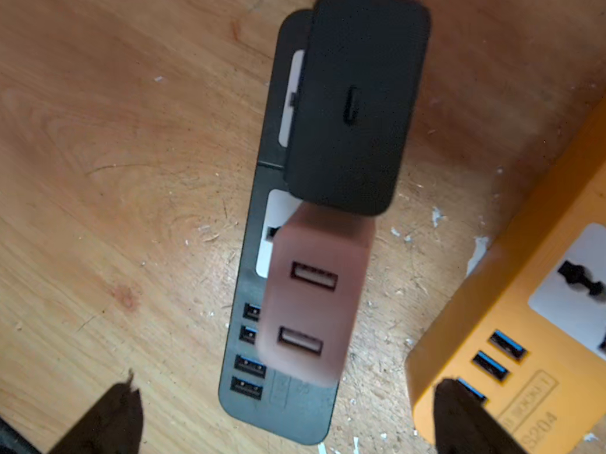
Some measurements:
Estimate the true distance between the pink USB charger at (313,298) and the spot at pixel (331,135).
~4.1 cm
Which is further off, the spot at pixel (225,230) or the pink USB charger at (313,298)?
the spot at pixel (225,230)
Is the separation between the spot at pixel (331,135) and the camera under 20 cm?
yes
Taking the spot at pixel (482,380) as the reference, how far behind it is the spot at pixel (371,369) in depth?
~4.0 cm
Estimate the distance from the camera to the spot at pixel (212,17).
~17.1 cm
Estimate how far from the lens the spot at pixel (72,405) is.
~23.2 cm
